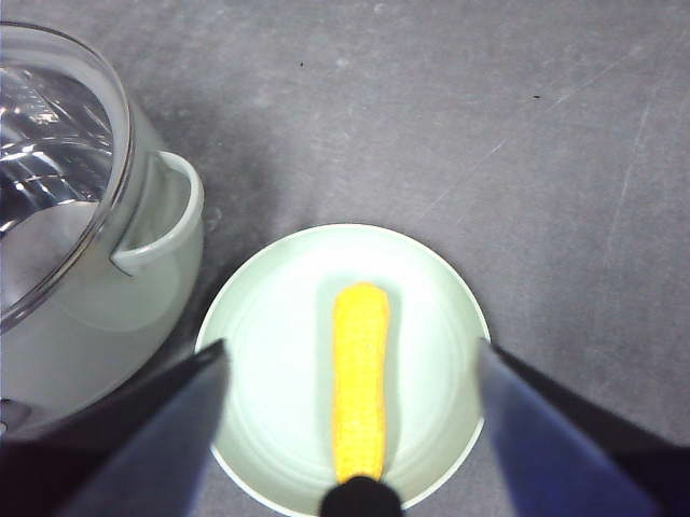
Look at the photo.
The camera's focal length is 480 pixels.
Q: What is the current distance between the fingertips and the plate @ [271, 357]?
1) 23.1cm
2) 49.8cm
3) 10.7cm
4) 107.6cm
A: 1
Q: What's the forward offset of the corn @ [358, 377] from the fingertips along the tool axis?
1) 14.2cm
2) 7.1cm
A: 1
Q: How far must the end effector travel sideways and vertically to aim directly at the corn @ [358, 377]?
1) right: 0.4cm and down: 10.9cm
2) right: 0.4cm and up: 10.9cm
A: 1
